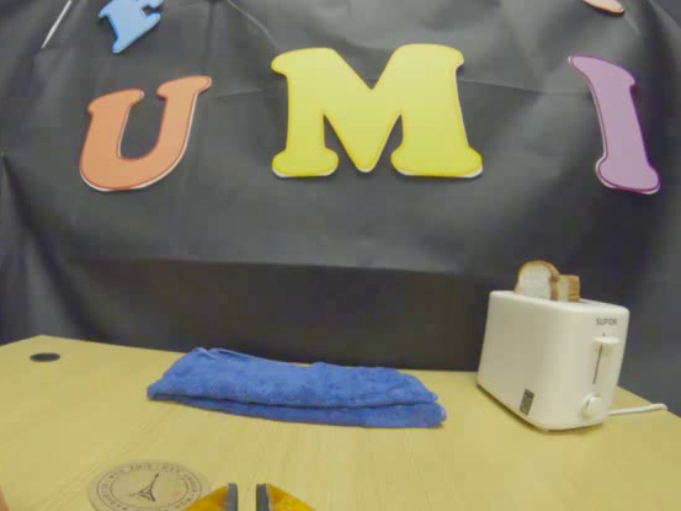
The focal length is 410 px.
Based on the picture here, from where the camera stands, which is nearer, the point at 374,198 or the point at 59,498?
the point at 59,498

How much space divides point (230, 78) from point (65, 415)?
2.484ft

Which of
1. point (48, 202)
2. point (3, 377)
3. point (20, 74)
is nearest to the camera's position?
point (3, 377)

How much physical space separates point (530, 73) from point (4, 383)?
3.449ft

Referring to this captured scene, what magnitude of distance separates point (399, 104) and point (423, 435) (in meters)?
0.591

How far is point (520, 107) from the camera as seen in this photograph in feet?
1.993

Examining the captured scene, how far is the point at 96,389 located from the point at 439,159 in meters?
0.655

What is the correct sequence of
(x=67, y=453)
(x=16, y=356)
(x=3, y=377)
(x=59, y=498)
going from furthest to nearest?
(x=16, y=356), (x=3, y=377), (x=67, y=453), (x=59, y=498)

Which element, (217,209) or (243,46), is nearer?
(217,209)

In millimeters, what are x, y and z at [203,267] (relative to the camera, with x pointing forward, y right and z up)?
(655, -235, -21)

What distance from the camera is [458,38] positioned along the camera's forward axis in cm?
65.6

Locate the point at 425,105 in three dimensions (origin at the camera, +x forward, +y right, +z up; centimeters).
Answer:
(64.9, 16.2, 30.3)

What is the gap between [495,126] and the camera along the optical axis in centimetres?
61.7

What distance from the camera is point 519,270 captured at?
595mm

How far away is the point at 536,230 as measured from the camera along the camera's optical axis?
59.0 centimetres

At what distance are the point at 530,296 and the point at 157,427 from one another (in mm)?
512

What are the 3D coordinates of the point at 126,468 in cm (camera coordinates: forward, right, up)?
(24.2, -16.8, -19.6)

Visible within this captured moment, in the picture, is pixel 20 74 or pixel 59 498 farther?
pixel 20 74

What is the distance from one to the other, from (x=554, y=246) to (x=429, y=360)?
0.303 metres

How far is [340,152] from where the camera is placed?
0.669 meters

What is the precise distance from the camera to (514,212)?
0.599m

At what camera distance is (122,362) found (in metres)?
0.562

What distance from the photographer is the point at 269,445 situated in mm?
335
